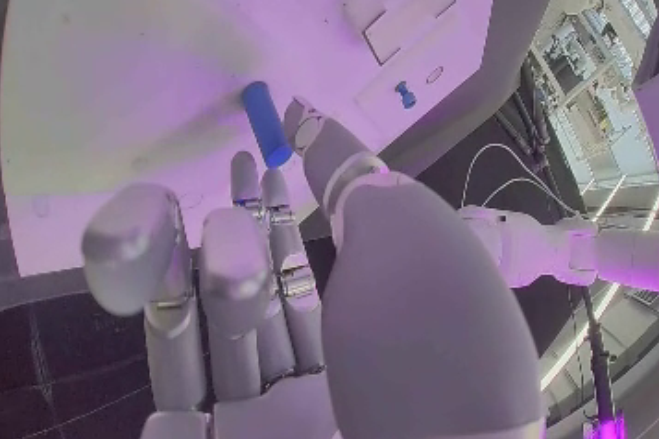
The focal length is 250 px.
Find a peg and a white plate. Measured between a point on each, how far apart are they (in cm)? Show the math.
Peg: at (264, 124), depth ≈ 12.5 cm
White plate: at (167, 4), depth ≈ 7.3 cm
Gap in the image plane ≈ 4.4 cm
Depth gap = 12.5 - 7.3 = 5.2 cm
Distance = sqrt(gap in the image plane^2 + depth gap^2) = sqrt(4.4^2 + 5.2^2) = 6.8 cm
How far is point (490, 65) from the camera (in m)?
0.320
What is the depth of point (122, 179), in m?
0.127
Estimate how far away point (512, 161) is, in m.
0.661
